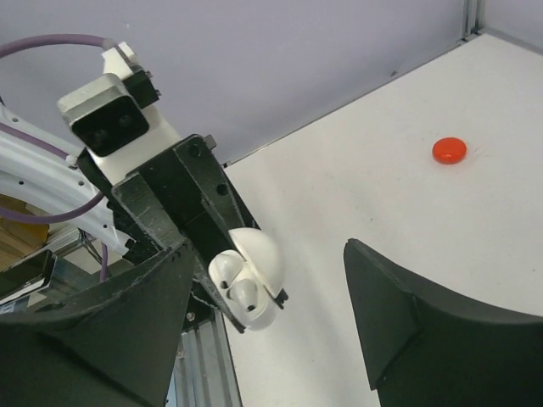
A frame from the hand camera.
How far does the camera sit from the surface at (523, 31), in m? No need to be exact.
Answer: About 0.64 m
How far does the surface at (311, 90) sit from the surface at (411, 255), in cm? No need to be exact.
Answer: About 46 cm
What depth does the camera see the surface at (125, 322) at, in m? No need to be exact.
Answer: About 0.08 m
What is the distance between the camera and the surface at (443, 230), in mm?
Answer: About 463 mm
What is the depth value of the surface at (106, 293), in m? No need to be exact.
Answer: About 0.08 m
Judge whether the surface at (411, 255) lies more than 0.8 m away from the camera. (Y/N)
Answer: N
